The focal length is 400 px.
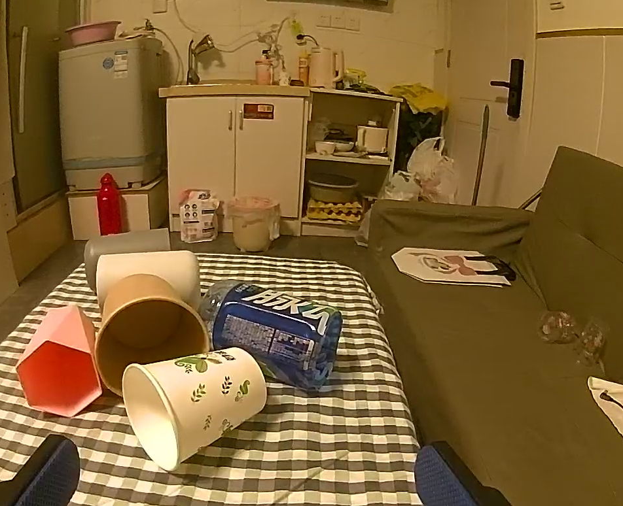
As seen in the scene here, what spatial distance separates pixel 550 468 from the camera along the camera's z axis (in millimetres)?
474

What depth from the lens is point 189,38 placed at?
2075 mm

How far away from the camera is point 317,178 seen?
7.230 ft

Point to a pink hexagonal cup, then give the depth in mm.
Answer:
[60, 362], 237 mm

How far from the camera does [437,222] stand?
122.3 centimetres

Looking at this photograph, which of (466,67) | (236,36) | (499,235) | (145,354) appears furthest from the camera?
(236,36)

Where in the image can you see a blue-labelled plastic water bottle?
(279,336)

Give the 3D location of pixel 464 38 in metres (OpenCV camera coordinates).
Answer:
(0.851, -1.179, 1.851)

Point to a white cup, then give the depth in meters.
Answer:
[149, 263], 0.368 meters

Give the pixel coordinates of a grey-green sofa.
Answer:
(577, 342)

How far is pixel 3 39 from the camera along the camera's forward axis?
1.070m

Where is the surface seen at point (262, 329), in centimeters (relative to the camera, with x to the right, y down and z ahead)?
(-3.6, 5.5, 28.8)

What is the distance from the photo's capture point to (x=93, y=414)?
9.93 inches

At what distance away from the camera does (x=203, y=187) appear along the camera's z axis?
6.643 feet

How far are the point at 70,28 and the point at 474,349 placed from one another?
7.336ft

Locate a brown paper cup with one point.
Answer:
(152, 333)

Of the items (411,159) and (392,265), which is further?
(411,159)

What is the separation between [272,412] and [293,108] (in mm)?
1846

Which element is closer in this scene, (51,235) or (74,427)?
(74,427)

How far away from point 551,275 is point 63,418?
3.806ft

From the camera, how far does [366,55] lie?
2.197 m

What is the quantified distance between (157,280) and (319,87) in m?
1.893
